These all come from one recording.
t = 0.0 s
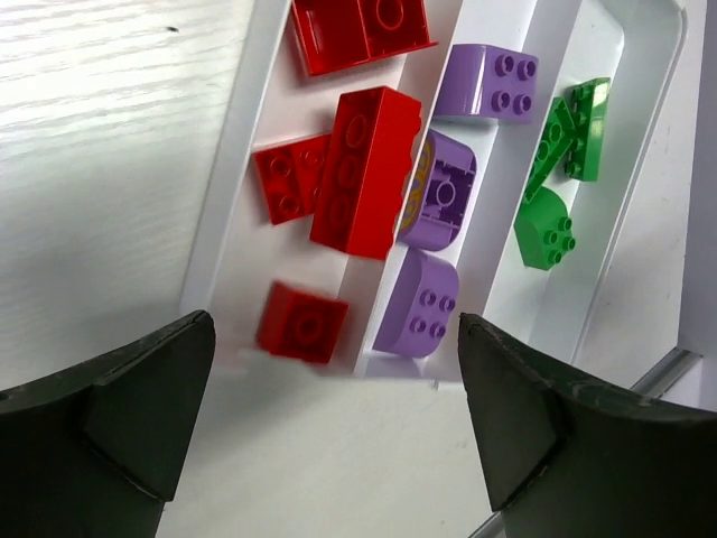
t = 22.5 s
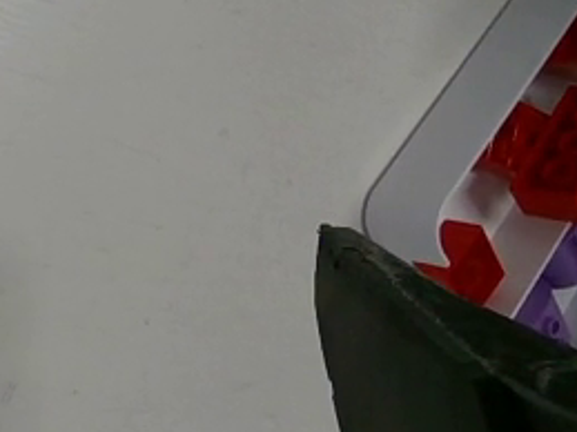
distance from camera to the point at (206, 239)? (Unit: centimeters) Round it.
33 centimeters

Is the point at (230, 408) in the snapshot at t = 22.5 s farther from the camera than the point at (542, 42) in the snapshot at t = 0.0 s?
yes

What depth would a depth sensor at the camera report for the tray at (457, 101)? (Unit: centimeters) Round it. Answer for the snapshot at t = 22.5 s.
41 centimeters

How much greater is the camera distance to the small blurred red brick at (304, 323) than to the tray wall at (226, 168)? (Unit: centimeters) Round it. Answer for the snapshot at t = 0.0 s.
3 centimeters

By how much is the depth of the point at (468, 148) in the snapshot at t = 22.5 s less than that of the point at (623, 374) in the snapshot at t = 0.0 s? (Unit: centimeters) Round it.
8 centimeters

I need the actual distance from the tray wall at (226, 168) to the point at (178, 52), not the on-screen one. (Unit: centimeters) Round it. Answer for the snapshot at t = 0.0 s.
5 centimeters

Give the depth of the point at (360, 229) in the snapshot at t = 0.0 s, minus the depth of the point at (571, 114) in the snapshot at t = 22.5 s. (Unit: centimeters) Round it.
-26 centimeters

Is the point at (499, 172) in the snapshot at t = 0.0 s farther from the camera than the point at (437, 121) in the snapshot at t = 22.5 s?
no

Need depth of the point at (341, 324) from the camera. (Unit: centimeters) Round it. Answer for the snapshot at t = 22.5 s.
14 centimeters

